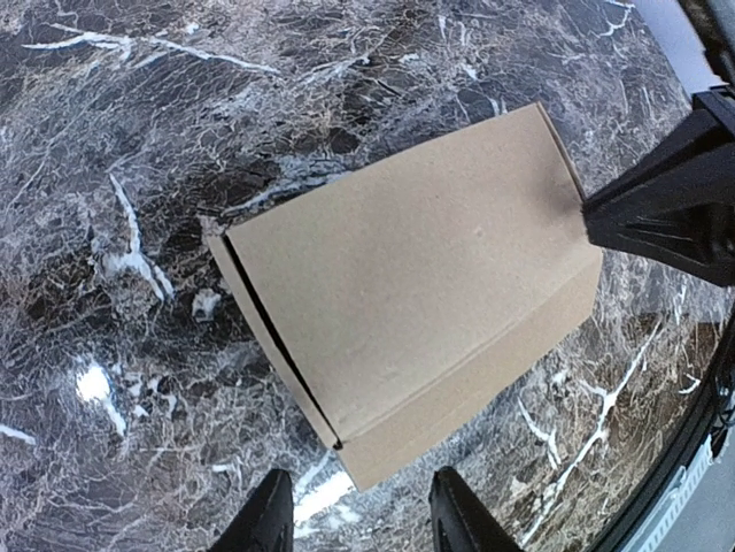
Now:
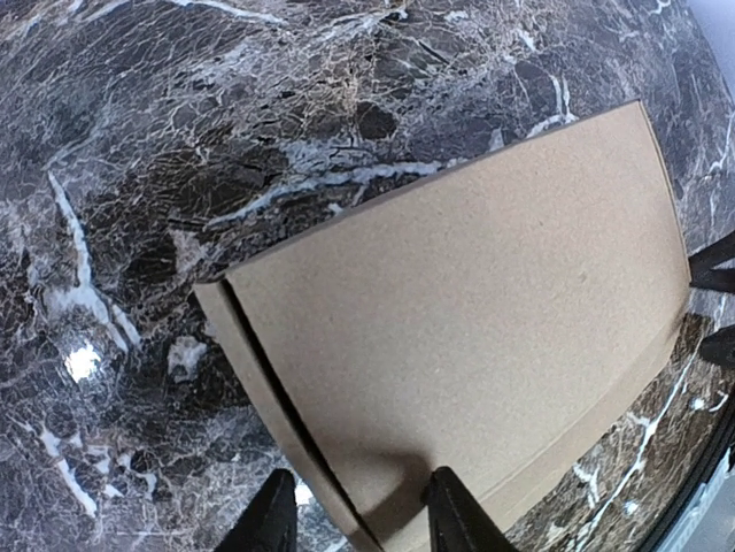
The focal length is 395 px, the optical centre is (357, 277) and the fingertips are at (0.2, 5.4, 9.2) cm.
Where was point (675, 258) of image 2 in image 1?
[577, 222]
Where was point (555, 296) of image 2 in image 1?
[453, 246]
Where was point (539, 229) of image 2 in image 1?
[435, 200]
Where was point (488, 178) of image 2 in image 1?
[393, 168]
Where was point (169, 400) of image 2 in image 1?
[191, 336]
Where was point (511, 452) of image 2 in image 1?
[431, 362]
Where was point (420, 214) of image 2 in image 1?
[343, 193]
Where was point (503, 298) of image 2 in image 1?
[408, 246]
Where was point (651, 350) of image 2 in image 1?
[563, 298]
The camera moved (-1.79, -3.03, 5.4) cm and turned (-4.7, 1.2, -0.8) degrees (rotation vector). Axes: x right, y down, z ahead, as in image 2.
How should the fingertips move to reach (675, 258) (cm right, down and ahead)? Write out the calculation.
In image 1: (577, 222)
Lens distortion: too large to triangulate
Estimated depth ≈ 13.4 cm
Right of the camera ≈ 14.0 cm
Down from the camera ≈ -0.8 cm
From the fingertips = (right, down, depth) − fingertips = (14.0, -0.8, 13.4) − (0.2, 5.4, 9.2) = (13.8, -6.2, 4.2) cm
Would closing now pinch that exact spot? no
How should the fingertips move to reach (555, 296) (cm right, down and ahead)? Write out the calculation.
In image 1: (453, 246)
Lens distortion: too large to triangulate
Estimated depth ≈ 10.6 cm
Right of the camera ≈ 5.8 cm
Down from the camera ≈ 0.6 cm
From the fingertips = (right, down, depth) − fingertips = (5.8, 0.6, 10.6) − (0.2, 5.4, 9.2) = (5.6, -4.8, 1.4) cm
Would closing now pinch that exact spot? no
